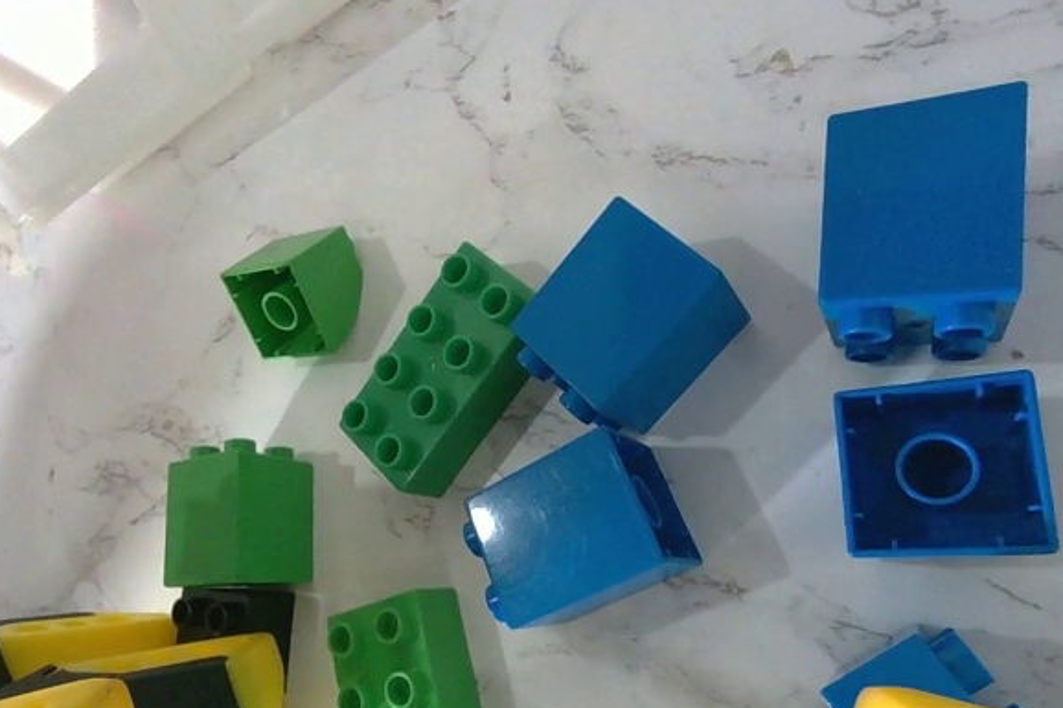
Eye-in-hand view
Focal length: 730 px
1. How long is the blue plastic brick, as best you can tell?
4.7 centimeters
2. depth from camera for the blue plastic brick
12.9 centimeters
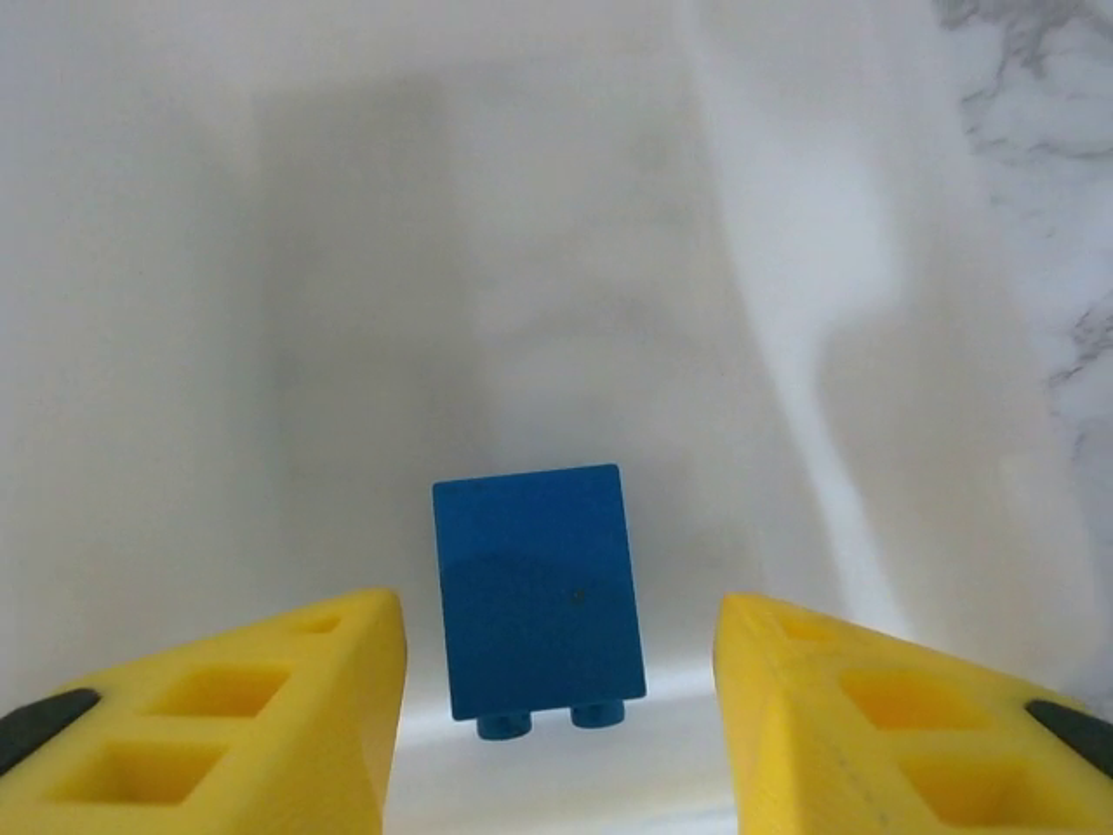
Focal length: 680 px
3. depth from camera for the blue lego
11.3 centimeters
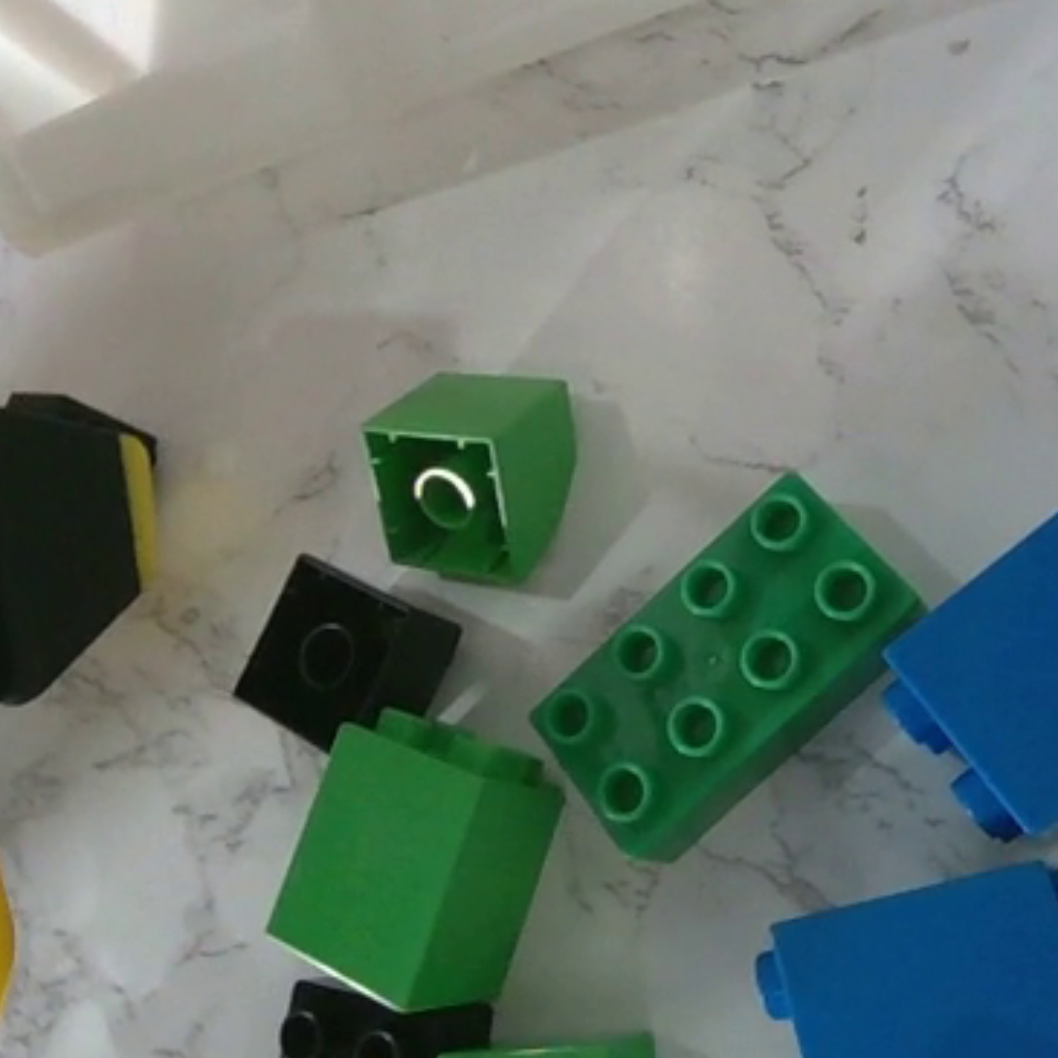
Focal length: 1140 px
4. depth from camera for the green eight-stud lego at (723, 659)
18.8 centimeters
